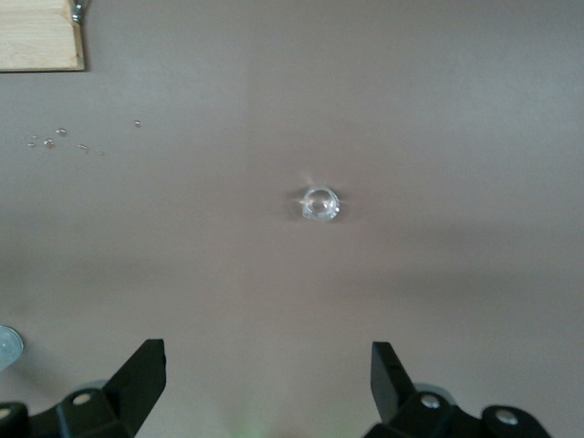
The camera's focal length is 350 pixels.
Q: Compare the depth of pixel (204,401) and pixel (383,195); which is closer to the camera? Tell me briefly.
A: That's pixel (383,195).
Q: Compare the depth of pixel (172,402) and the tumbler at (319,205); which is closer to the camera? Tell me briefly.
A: That's the tumbler at (319,205).
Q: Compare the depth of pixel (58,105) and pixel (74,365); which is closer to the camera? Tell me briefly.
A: That's pixel (58,105).
